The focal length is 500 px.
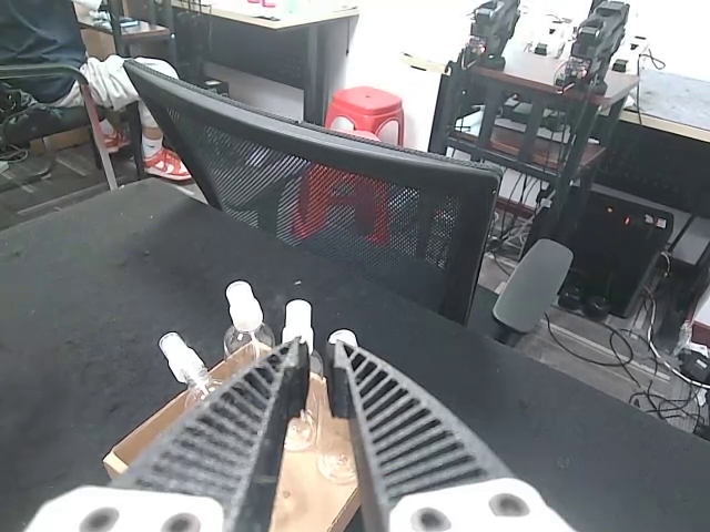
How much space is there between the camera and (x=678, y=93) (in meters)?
1.216

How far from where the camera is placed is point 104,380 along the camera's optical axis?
454 millimetres

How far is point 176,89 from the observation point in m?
0.504

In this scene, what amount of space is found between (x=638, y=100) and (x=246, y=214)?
1.013 meters

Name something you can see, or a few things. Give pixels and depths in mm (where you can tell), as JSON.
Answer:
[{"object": "upright bottles", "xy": [246, 321], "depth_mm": 330}, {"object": "mesh chair", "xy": [334, 212]}, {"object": "box", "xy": [145, 449]}]

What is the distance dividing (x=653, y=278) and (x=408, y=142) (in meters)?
0.995

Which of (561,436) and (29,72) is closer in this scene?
(561,436)

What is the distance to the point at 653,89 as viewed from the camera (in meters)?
1.239

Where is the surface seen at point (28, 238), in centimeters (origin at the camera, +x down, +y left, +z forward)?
(-2.7, 38.9, 61.2)

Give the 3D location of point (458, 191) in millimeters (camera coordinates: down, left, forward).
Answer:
(-59, -93, 423)

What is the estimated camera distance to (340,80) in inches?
82.48

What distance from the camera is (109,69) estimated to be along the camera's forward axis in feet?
5.645

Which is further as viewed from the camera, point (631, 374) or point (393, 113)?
point (393, 113)

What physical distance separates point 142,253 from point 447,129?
2.715 ft

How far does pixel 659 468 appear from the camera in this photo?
0.408m

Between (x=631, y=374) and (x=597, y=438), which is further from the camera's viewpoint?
(x=631, y=374)

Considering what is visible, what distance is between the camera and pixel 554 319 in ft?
4.754

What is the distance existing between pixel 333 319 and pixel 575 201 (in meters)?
0.976
